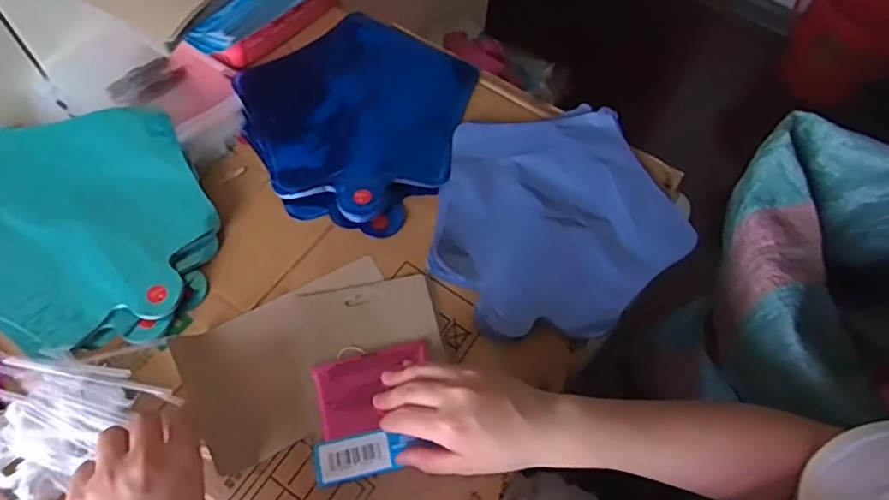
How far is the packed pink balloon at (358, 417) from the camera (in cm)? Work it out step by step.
Opposite edges: (423, 340), (318, 485)
True size ≈ 13.8 cm
Size in the image = √((423 - 318)² + (485 - 340)²) = 179 px
Focal length ≈ 570 px
Depth = focal length · true size / size in the image = 570 · 13.8 / 179 = 43.9 cm
